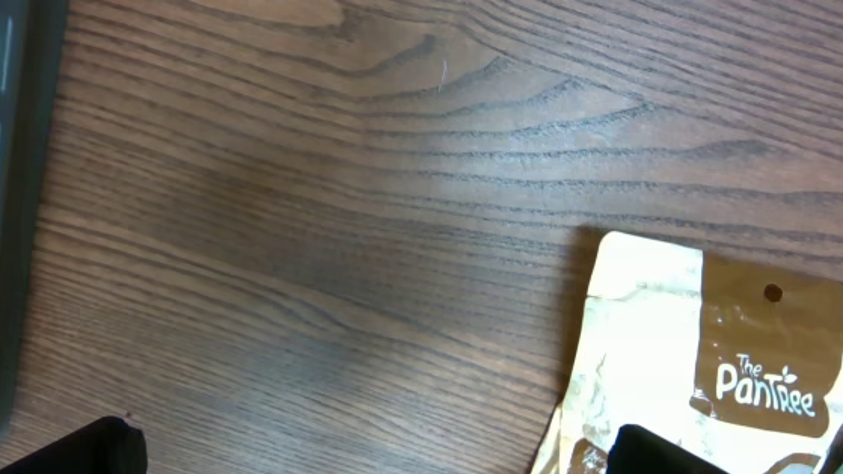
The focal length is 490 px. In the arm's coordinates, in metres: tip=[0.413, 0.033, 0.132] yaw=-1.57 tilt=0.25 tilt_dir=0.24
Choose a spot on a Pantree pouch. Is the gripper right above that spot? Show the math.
Pantree pouch: at (712, 364)
Where the gripper would land: (387, 281)
Offset right in the image ≈ 0.131 m
Offset up in the image ≈ -0.021 m
Image right, in the arm's axes = (cos(yaw), sin(yaw)) = (cos(-1.57), sin(-1.57)) = (0.001, -1.000)
Image up, in the arm's axes = (-sin(yaw), cos(yaw)) = (1.000, 0.001)
Move = offset right · image right + offset up · image up = 0.131 · (0.001, -1.000) + (-0.021) · (1.000, 0.001) = (-0.021, -0.131) m
New position = tip + move = (0.413, 0.033) + (-0.021, -0.131) = (0.392, -0.098) m
Length of the move = √((-0.021)² + (-0.131)²) = 0.133 m
Lined up (within 0.02 m)? 0.133 ≥ 0.02, so no
